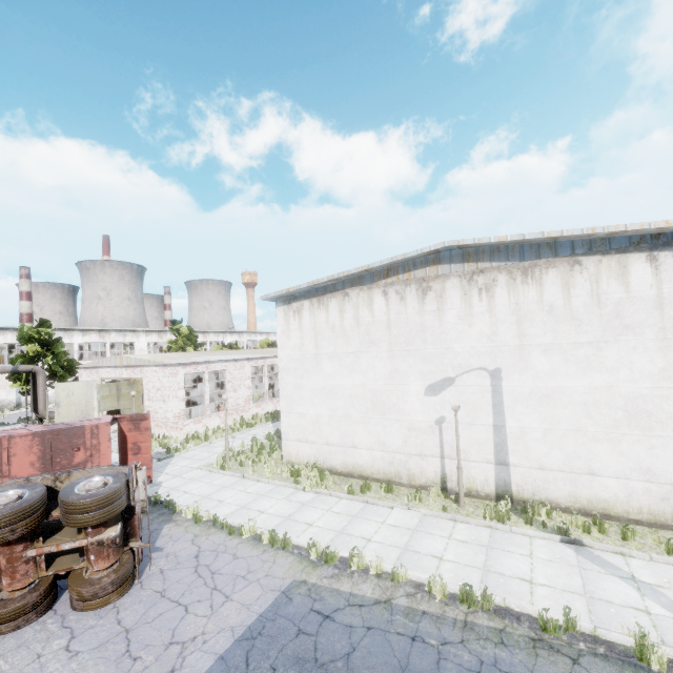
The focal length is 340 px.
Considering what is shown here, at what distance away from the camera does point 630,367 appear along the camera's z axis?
382 inches

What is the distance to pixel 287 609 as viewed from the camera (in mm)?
7203

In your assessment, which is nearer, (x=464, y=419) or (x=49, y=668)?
(x=49, y=668)

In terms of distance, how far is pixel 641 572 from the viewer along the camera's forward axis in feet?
25.4

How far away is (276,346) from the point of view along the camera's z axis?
184 feet

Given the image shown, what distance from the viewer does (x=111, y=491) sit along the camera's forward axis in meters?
7.47

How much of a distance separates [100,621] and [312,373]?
32.6ft

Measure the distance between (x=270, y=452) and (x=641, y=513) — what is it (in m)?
14.6

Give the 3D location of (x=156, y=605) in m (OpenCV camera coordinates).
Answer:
(-4.03, 6.01, 7.53)

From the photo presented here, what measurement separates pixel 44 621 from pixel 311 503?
23.8 feet

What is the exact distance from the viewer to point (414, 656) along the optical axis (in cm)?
596

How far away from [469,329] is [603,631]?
802 centimetres

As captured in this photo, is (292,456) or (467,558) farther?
(292,456)

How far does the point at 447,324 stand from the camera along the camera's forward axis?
481 inches

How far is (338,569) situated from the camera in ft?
27.6

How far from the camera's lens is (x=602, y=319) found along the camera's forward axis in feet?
32.9

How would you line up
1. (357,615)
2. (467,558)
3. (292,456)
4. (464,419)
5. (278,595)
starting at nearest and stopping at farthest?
(357,615) < (278,595) < (467,558) < (464,419) < (292,456)

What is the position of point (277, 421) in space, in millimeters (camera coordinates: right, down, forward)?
(-4593, 6545, 26016)

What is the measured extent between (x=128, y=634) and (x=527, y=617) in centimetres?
797

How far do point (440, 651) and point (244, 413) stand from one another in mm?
22992

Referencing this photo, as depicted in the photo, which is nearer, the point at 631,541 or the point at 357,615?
the point at 357,615

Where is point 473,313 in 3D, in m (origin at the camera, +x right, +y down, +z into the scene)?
(4.81, -0.79, 11.79)

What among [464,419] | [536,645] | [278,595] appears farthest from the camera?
[464,419]
